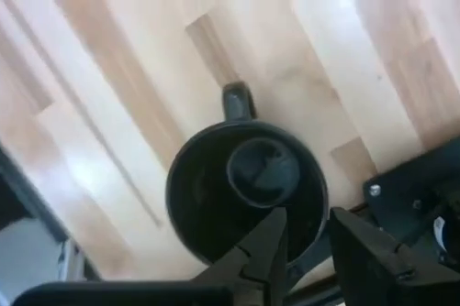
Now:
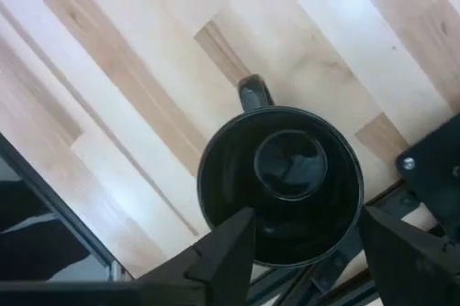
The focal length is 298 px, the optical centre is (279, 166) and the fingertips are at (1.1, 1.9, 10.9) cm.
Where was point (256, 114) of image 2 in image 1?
[237, 125]
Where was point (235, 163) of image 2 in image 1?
[208, 166]
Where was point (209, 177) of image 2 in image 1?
[181, 176]
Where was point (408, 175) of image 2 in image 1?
[372, 200]
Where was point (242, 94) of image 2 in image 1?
[226, 98]
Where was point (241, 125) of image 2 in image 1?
[219, 131]
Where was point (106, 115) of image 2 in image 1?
[80, 90]
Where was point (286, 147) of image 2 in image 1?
[261, 154]
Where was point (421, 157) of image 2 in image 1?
[387, 186]
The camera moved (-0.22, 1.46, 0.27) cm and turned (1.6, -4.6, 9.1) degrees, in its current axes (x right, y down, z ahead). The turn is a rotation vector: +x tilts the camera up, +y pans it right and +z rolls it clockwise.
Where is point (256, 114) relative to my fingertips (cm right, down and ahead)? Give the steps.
Match in image 1: (237, 125)
Lens distortion: small
Corrected for the turn = (237, 125) rotated by (-1.6, 4.6, -9.1) degrees = (256, 139)
Parallax in y = 139 − 114 = 25 px
Pixels from centre = 139 − 166 = -27 px
Depth = (focal length × move down − pixels from centre × move ahead) / parallax = (298 × 1.46 − (-27) × 0.27) / 25 = (435.08 − (-7.29)) / 25 = 442.37 / 25 = 17.7 cm
Right of the camera = (x − centre x) × depth / focal length = (256 − 279) × 17.7 / 298 = -1.4 cm
Down from the camera = (y − centre y) × depth / focal length = (114 − 166) × 17.7 / 298 = -3.1 cm
From the fingertips = (right, down, depth) − fingertips = (-1.4, -3.1, 17.7) − (1.1, 1.9, 10.9) = (-2.5, -5.0, 6.8) cm
Between the fingers? no
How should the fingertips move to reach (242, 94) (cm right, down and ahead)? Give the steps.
Match in image 1: (226, 98)
Lens distortion: small
Corrected for the turn = (226, 98) rotated by (-1.6, 4.6, -9.1) degrees = (241, 115)
Parallax in y = 115 − 94 = 21 px
Pixels from centre = 115 − 166 = -51 px
Depth = (focal length × move down − pixels from centre × move ahead) / parallax = (298 × 1.46 − (-51) × 0.27) / 21 = (435.08 − (-13.77)) / 21 = 448.85 / 21 = 21.4 cm
Right of the camera = (x − centre x) × depth / focal length = (242 − 279) × 21.4 / 298 = -2.7 cm
Down from the camera = (y − centre y) × depth / focal length = (94 − 166) × 21.4 / 298 = -5.2 cm
From the fingertips = (right, down, depth) − fingertips = (-2.7, -5.2, 21.4) − (1.1, 1.9, 10.9) = (-3.8, -7.1, 10.5) cm
Between the fingers? no
